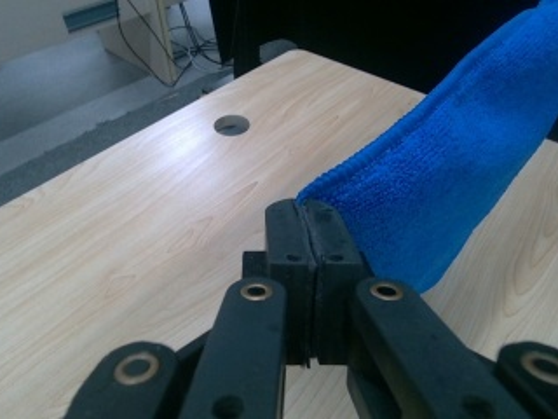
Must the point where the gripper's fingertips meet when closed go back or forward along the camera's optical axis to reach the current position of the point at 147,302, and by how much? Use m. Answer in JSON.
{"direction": "forward", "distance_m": 0.218}

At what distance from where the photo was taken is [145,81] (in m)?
1.750

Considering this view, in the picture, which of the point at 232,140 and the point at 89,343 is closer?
the point at 89,343

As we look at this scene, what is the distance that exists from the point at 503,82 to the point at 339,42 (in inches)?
52.71

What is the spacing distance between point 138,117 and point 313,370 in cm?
148.4

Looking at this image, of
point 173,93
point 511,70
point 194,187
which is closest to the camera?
point 511,70

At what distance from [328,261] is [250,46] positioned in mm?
1610

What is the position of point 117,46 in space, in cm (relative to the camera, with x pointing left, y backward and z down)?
(80.9, -184.5, -81.5)

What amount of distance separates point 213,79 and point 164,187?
57.62 inches

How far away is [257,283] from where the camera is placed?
0.240 ft

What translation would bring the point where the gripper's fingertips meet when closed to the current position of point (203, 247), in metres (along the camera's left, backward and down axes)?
(0.080, -0.261, 0.030)

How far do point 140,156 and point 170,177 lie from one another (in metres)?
0.059

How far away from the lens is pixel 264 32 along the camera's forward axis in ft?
5.077

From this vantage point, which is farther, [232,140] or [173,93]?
[173,93]

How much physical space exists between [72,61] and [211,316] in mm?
1997

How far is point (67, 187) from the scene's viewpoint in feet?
1.401

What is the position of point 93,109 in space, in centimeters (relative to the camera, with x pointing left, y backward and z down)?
(79.9, -158.2, -43.1)

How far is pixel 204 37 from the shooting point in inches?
74.00

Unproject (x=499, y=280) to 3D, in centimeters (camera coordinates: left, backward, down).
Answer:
(-20.5, -36.2, 6.6)

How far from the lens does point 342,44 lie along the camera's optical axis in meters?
1.350

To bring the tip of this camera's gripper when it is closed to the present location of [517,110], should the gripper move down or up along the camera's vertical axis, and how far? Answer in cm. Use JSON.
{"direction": "up", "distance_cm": 4.5}

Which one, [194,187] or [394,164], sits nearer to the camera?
[394,164]

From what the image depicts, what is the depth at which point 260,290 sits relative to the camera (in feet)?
0.238

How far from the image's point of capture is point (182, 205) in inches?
16.29

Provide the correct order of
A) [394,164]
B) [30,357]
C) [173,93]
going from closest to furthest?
1. [394,164]
2. [30,357]
3. [173,93]

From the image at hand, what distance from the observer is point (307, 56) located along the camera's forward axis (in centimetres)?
66.3

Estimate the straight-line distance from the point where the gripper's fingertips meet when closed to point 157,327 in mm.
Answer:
248
